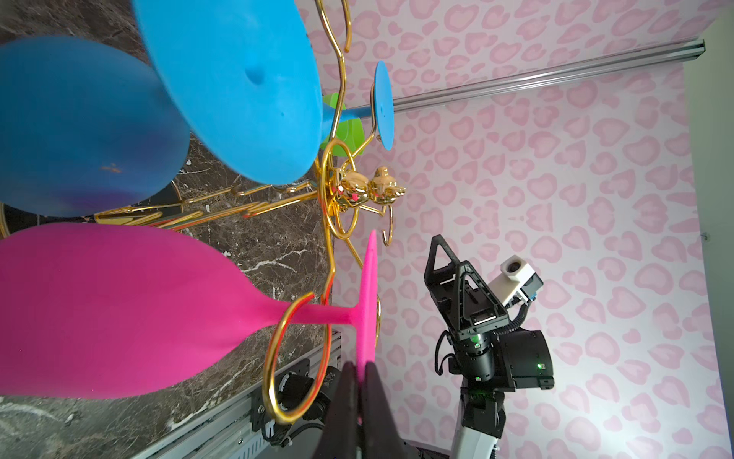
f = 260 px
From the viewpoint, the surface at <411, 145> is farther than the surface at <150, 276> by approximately 770 mm.
